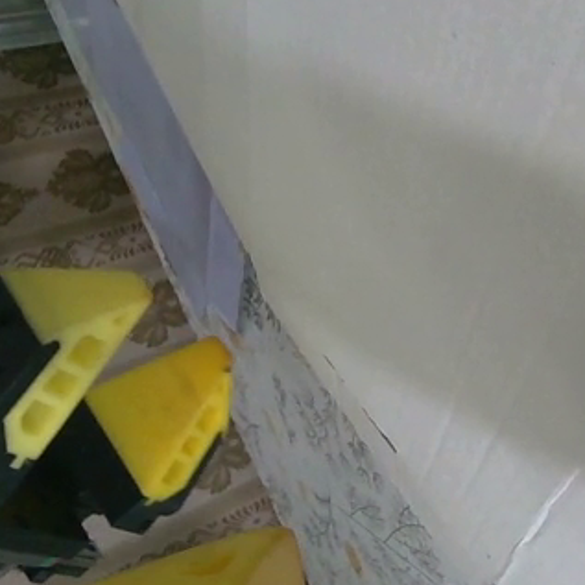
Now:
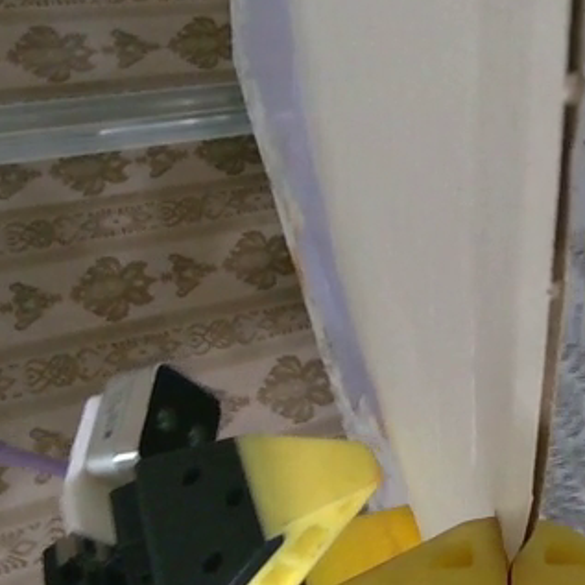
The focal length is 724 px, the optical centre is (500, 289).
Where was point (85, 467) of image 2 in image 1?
out of view
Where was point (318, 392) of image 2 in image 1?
[170, 313]
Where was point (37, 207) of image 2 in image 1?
out of view
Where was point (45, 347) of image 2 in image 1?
out of view
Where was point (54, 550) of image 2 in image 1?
out of view
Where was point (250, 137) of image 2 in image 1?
[59, 45]
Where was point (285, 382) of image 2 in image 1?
hidden
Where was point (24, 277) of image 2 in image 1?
out of view
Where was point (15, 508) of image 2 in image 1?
out of view
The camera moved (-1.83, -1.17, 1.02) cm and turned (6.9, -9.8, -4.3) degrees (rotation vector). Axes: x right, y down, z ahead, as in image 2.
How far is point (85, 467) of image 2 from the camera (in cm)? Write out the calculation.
Same point in image 1: out of view, so can't triangulate
Depth ≈ 24.6 cm
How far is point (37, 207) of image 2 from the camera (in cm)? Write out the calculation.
Same point in image 1: out of view, so can't triangulate
Depth ≈ 68.7 cm
